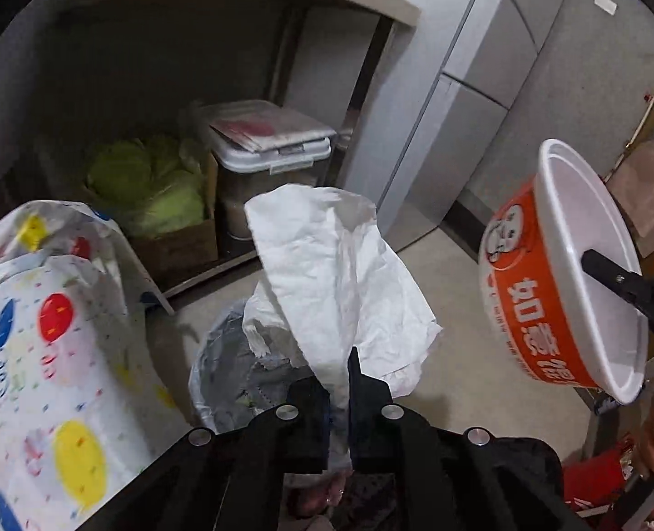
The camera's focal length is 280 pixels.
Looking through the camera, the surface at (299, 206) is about 0.135 m away.
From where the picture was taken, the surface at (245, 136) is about 0.502 m away.
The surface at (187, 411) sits 0.465 m from the camera.
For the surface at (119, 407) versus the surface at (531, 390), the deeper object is the surface at (531, 390).
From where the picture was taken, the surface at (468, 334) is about 0.794 m away.
